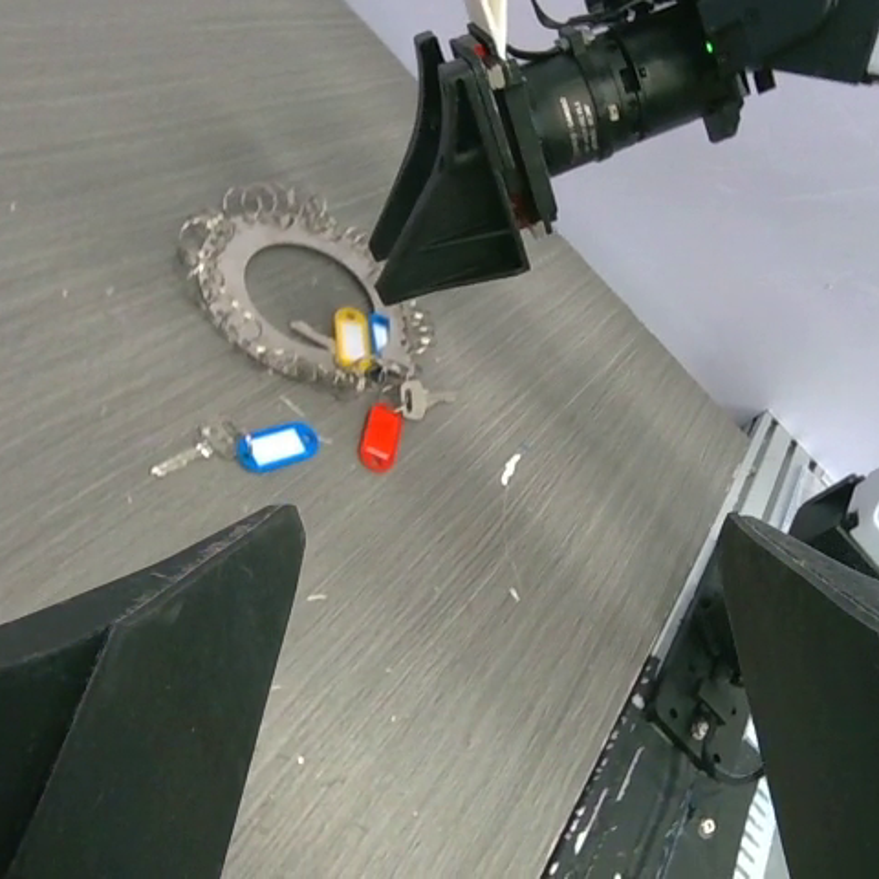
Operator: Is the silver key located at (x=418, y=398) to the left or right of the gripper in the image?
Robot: Left
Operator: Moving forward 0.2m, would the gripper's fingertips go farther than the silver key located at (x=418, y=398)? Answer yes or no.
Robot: No
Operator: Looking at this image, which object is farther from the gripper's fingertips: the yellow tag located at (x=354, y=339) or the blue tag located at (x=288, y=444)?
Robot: The yellow tag
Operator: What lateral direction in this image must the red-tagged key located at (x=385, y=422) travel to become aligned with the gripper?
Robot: Right
